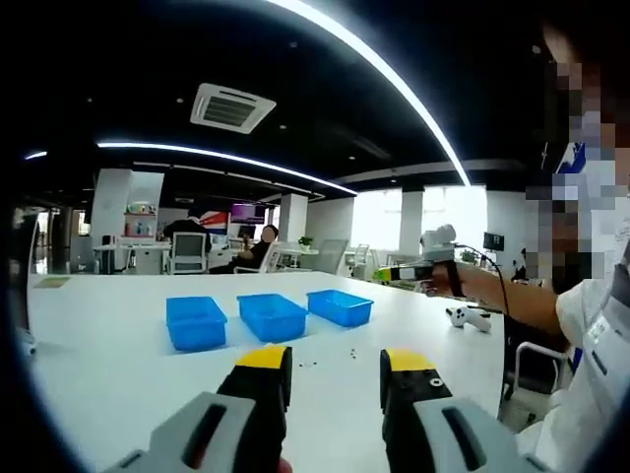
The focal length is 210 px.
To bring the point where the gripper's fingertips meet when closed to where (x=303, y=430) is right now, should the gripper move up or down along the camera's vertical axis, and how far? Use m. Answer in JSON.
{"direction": "down", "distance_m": 0.147}

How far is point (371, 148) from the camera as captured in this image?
127.04 inches

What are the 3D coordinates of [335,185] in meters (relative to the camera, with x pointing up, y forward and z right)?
(1.605, 4.704, 0.114)

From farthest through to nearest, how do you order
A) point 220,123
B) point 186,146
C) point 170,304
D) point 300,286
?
point 186,146 > point 220,123 > point 300,286 > point 170,304

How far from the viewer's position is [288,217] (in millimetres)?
5135

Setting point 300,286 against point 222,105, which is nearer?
point 300,286

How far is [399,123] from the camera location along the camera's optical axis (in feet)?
7.852

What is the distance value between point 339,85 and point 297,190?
3684 millimetres

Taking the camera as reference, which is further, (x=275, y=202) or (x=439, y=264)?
(x=275, y=202)

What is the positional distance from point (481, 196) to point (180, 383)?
181.98 inches

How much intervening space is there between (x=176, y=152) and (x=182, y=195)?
1.704 meters

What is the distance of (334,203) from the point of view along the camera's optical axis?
17.555 feet

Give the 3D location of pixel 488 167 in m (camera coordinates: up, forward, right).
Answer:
(1.573, 2.713, 2.846)

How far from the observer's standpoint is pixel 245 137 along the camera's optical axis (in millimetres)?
2822

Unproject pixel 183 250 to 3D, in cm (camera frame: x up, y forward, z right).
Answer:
(4.7, 206.9, -176.4)

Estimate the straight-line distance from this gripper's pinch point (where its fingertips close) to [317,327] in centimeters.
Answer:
39.5

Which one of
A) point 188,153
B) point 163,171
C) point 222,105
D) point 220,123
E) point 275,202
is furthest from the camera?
point 275,202

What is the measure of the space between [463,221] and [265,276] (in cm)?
392.6

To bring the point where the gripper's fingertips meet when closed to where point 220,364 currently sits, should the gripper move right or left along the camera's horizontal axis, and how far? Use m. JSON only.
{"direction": "left", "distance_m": 0.179}

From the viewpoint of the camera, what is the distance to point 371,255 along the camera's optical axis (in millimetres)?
4466

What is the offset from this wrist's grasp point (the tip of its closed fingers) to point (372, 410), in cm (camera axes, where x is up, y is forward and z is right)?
(-15.2, 8.9, 5.8)

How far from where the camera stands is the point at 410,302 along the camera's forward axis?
0.803m

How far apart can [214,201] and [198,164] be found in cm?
137.6

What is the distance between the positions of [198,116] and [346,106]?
6.121 ft

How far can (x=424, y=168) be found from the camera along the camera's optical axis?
3579mm

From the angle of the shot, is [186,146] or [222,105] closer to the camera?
[222,105]

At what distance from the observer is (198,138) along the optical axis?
2.559 m
